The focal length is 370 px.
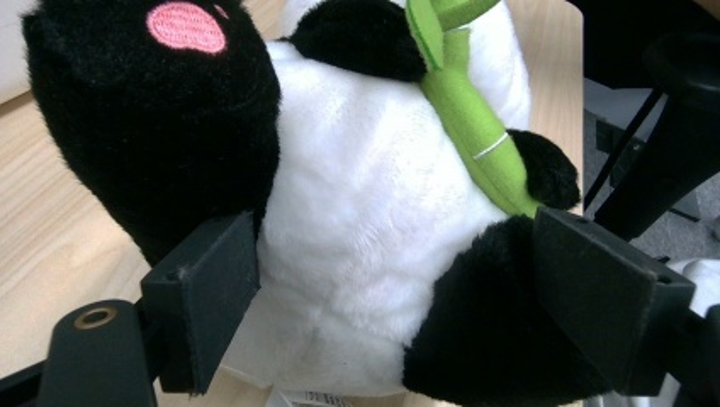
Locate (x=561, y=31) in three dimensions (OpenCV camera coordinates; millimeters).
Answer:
(207, -177, 376)

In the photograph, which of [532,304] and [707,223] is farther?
[707,223]

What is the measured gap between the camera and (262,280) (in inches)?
4.09

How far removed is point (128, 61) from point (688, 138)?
0.459 meters

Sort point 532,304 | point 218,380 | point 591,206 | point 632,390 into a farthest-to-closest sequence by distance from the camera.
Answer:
point 591,206 → point 218,380 → point 532,304 → point 632,390

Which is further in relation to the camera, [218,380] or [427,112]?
[218,380]

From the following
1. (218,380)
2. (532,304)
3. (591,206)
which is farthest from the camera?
(591,206)

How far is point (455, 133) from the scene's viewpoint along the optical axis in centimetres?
10.4

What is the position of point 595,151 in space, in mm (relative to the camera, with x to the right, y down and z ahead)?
(825, -182, 1285)

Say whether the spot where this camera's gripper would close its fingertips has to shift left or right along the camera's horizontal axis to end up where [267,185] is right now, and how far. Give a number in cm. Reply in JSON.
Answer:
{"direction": "left", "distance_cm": 3.3}

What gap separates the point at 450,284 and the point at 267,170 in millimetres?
52

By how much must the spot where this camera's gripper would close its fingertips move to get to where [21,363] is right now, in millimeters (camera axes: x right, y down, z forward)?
(-146, 57, 34)

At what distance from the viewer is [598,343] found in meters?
0.069

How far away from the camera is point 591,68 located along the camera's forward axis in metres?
1.139

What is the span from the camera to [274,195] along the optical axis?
9.7 centimetres

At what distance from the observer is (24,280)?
164mm

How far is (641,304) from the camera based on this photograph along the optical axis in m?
0.059

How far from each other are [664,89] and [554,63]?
95mm

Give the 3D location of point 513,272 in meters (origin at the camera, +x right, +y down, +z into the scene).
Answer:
(0.037, 0.017, 0.088)

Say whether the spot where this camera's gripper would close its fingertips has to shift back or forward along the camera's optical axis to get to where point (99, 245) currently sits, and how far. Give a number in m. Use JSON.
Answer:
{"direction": "forward", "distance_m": 0.065}

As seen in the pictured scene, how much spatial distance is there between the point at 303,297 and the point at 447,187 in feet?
0.166

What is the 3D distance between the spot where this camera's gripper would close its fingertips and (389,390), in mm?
51

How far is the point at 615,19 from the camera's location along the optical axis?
3.295 feet

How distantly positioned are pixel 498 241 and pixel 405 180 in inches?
1.09

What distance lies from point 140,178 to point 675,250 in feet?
4.707

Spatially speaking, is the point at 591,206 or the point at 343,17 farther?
the point at 591,206

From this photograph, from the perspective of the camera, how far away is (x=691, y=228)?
1.160 m
